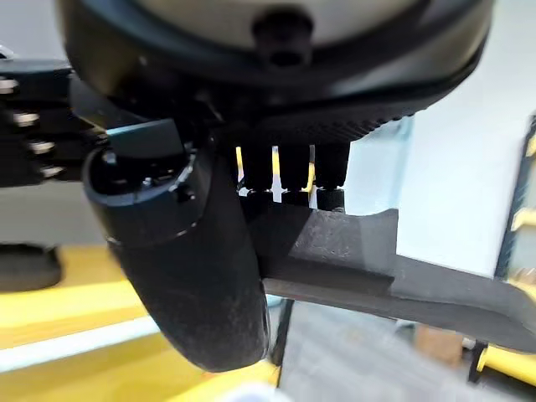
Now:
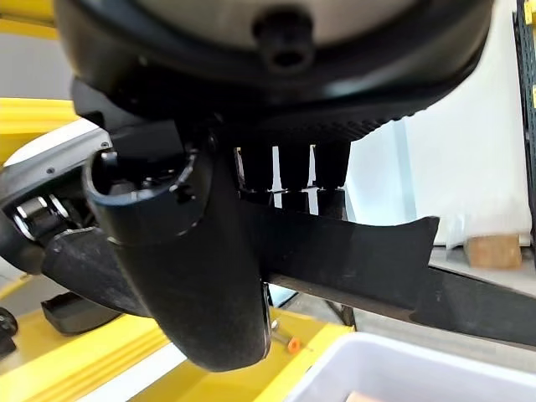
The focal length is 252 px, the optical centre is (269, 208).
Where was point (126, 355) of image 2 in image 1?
[39, 334]
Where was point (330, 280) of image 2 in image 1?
moved
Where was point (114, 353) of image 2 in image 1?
[27, 328]
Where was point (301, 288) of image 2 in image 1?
moved
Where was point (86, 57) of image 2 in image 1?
on the gripper
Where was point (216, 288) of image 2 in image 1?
on the gripper
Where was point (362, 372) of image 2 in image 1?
out of view
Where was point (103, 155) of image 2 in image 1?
on the gripper
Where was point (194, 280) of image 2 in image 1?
on the gripper
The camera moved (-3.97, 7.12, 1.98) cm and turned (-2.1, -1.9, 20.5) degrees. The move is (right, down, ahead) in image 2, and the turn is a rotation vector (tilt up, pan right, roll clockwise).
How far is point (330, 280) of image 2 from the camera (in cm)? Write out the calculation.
Match in image 1: it moved, so can't triangulate
Estimated depth: about 9.5 cm
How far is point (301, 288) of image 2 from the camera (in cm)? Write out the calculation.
Match in image 1: it moved, so can't triangulate
Estimated depth: about 9.8 cm
